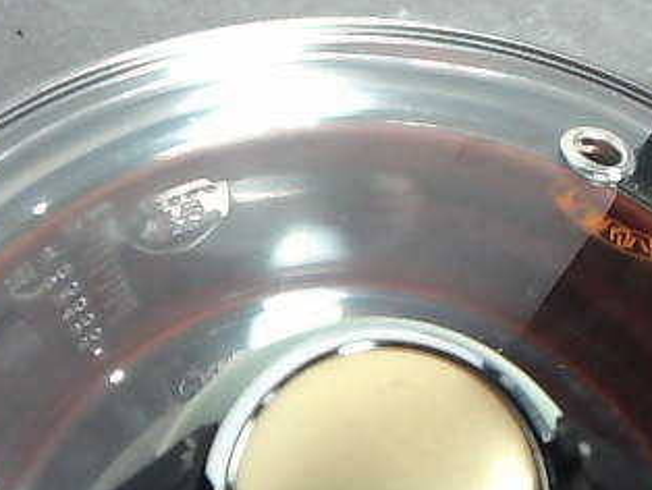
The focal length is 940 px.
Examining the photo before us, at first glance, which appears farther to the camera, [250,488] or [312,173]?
[312,173]

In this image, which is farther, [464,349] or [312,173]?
[312,173]

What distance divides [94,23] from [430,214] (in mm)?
232

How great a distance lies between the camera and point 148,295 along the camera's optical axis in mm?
219

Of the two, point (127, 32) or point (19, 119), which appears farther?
point (127, 32)

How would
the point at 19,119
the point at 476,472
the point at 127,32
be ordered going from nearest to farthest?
1. the point at 476,472
2. the point at 19,119
3. the point at 127,32

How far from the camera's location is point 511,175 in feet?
0.693

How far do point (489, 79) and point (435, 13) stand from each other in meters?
0.200

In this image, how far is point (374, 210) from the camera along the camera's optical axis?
0.719ft

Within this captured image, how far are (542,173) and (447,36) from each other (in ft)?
0.132

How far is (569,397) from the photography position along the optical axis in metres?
0.212

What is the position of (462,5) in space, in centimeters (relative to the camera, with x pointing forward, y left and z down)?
(40.7, -5.9, -10.4)

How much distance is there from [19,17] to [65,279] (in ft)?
0.738

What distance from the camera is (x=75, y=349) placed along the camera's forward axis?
215 mm

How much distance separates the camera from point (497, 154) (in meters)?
0.212

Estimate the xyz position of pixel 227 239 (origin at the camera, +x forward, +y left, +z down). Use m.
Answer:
(0.220, 0.023, -0.001)

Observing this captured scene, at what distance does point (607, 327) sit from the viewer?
0.691 feet

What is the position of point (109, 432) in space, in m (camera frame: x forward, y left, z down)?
(0.216, 0.049, 0.043)

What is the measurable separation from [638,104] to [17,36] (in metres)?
0.274

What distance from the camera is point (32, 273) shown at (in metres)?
0.207

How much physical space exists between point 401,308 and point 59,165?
0.083m

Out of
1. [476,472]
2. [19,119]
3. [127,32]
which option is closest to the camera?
[476,472]

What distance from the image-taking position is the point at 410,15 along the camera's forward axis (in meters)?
0.403
